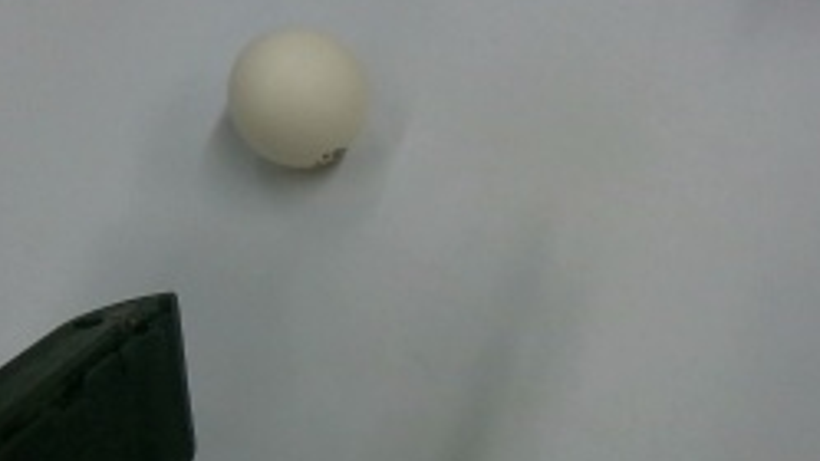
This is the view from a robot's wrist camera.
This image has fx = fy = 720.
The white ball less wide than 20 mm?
no
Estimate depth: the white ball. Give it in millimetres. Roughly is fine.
195
